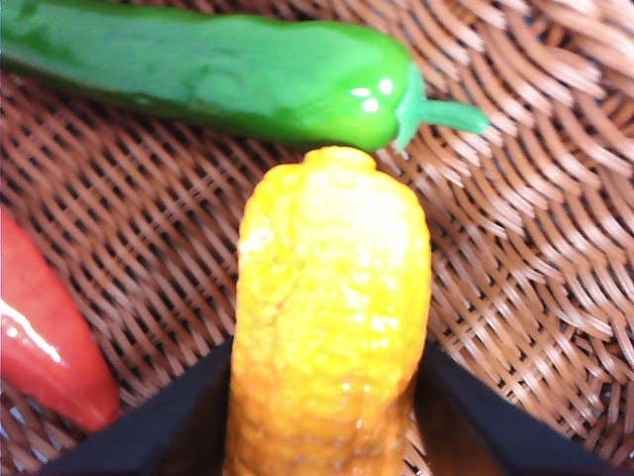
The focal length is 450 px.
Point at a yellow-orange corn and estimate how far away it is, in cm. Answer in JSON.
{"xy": [332, 317], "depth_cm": 8.6}
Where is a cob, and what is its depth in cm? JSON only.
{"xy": [327, 362], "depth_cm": 8.6}
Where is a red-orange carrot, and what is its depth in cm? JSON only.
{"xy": [40, 338], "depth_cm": 12.2}
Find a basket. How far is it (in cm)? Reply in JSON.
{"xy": [515, 249], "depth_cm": 13.9}
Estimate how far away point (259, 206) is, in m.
0.09
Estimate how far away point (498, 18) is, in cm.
10.7
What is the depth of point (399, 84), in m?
0.11
